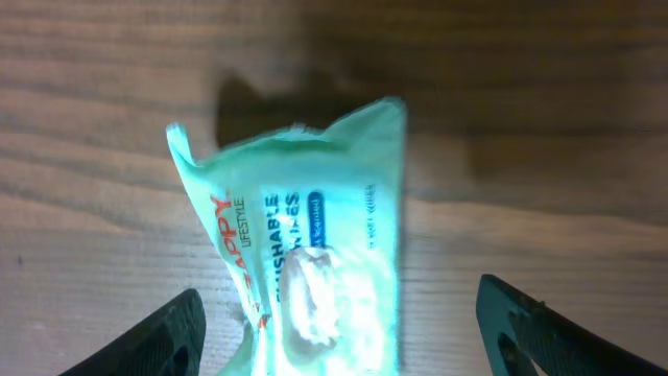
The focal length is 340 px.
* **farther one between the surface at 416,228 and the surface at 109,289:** The surface at 109,289
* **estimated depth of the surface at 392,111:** 11.4cm
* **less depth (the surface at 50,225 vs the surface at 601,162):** The surface at 601,162
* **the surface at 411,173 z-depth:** 12.9cm
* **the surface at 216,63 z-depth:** 12.3cm
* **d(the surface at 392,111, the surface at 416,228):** 4.8cm
